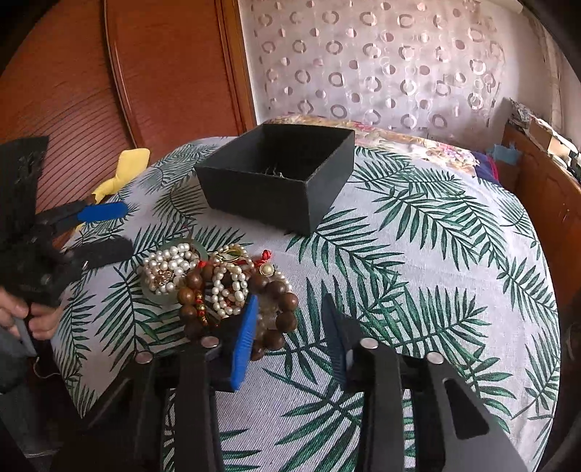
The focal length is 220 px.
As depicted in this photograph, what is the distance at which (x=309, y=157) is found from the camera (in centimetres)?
26.2

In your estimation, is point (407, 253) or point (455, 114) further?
point (455, 114)

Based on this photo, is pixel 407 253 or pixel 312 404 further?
pixel 407 253

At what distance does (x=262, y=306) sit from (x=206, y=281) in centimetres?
4.9

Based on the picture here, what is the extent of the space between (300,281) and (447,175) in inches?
10.24

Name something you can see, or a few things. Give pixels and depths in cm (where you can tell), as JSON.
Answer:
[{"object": "cloth", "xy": [418, 272], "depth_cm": 15.2}, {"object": "wooden cabinet", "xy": [127, 73]}]

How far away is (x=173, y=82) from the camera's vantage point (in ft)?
2.431

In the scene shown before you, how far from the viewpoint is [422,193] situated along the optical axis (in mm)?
220

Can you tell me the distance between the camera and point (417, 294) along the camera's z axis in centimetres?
14.0

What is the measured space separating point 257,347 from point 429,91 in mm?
2102

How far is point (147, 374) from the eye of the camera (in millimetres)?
58

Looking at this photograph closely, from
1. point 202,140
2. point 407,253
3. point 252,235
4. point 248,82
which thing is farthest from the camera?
point 248,82

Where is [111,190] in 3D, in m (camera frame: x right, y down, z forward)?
(-0.533, -0.162, 0.499)

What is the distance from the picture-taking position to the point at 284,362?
12.2cm

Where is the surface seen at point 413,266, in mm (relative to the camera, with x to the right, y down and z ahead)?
(97, 17, 157)

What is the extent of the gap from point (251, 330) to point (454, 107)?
2.147 meters

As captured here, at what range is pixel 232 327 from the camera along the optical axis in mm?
93

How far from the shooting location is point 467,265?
148mm
